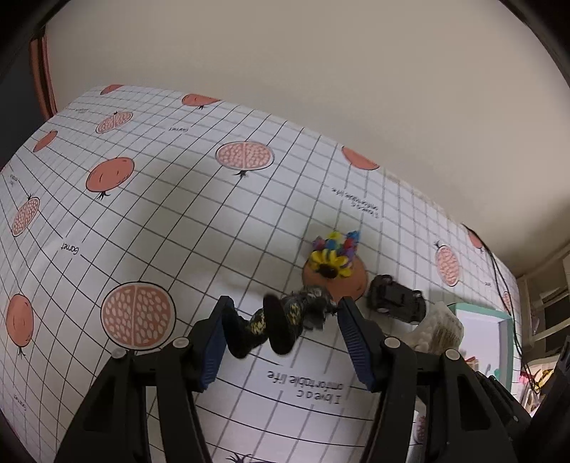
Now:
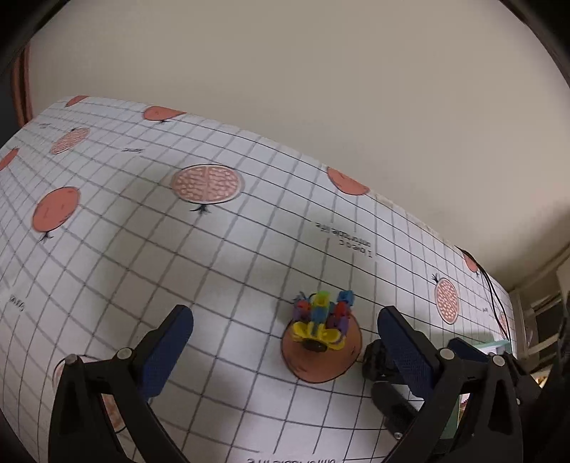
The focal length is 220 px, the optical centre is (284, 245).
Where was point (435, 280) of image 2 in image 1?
[437, 246]
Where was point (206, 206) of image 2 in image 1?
[245, 171]
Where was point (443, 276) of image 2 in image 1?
[445, 244]
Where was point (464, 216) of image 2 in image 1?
[468, 195]
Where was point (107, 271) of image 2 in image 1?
[164, 217]
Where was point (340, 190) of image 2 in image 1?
[353, 165]
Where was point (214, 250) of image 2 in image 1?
[253, 203]
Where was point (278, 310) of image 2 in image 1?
[301, 247]
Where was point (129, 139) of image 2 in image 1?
[174, 120]
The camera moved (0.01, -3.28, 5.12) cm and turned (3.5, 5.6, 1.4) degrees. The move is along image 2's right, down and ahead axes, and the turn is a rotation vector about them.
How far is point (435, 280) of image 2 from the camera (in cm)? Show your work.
Match in image 1: (437, 246)
Lens distortion: too large to triangulate
Estimated depth ≈ 23.3 cm
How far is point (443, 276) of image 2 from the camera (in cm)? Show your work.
Match in image 1: (445, 244)
Lens distortion: too large to triangulate
Estimated depth ≈ 24.3 cm
